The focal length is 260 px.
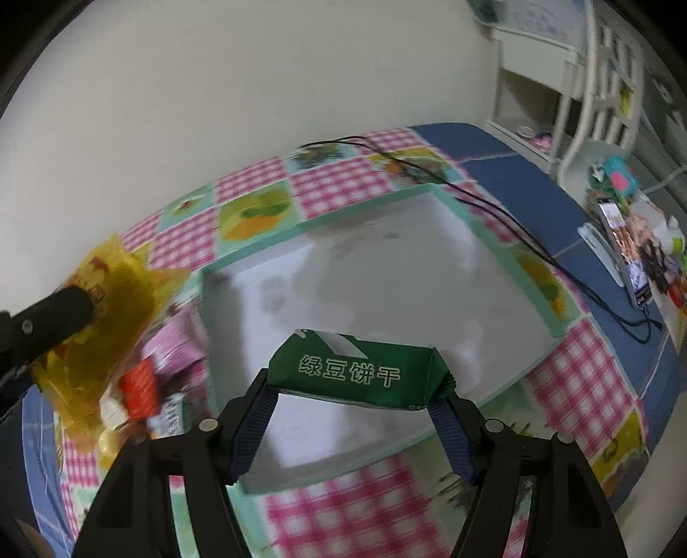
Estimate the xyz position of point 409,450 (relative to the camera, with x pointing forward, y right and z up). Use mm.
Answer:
(174, 47, -112)

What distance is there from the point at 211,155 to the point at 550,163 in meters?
0.665

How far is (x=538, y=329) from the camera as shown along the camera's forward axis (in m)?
0.202

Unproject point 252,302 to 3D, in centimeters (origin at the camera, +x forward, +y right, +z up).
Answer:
(25.7, -9.7, -0.1)

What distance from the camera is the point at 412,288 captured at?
0.805 feet

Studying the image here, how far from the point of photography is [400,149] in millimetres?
386

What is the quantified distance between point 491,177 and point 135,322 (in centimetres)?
45.2

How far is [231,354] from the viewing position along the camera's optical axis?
0.753 ft

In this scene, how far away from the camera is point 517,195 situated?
31.2 centimetres

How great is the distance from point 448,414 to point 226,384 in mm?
195

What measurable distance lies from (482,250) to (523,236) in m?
0.080

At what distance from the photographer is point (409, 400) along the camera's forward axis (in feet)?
0.287

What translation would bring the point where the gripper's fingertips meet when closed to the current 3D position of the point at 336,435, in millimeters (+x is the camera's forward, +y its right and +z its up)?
(56, -10, -66)

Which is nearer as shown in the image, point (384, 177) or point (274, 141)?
point (384, 177)

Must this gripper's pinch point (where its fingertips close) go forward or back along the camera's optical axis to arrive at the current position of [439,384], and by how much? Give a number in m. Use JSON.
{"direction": "back", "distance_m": 0.041}

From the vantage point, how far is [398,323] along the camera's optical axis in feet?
0.749

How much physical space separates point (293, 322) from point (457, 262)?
17.4 centimetres

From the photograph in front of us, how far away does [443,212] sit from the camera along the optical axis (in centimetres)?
29.1

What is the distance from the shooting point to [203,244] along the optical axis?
0.313 meters

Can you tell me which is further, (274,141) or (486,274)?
(274,141)

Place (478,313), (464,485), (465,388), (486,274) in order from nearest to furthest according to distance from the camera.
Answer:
(464,485) → (465,388) → (478,313) → (486,274)

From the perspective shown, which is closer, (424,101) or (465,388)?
(465,388)

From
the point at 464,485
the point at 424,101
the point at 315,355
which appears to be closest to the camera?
the point at 315,355

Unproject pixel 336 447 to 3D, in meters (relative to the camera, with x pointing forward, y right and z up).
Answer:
(0.180, -0.009, -0.111)

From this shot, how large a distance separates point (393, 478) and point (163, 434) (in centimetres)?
19.7

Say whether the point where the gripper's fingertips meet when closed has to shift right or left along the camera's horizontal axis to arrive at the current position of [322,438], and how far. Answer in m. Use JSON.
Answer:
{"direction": "left", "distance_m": 0.021}

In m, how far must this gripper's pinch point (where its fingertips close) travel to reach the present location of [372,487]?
0.108
